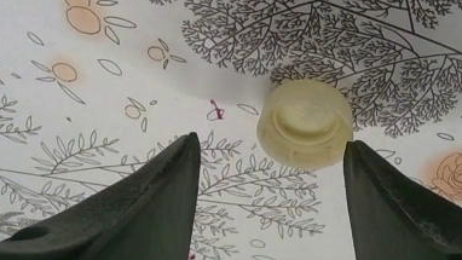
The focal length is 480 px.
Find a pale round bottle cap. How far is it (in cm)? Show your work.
Location: (305, 121)
Opposite edges: (293, 166), (321, 82)
Size in pixels = √((321 − 293)² + (166 − 82)²) = 89 px
Physical size ≈ 3.0 cm
Depth = focal length × physical size / size in pixels = 480 × 3.0 / 89 = 16.2 cm
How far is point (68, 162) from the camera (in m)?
0.191
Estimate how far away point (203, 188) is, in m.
0.190
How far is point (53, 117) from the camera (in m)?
0.177
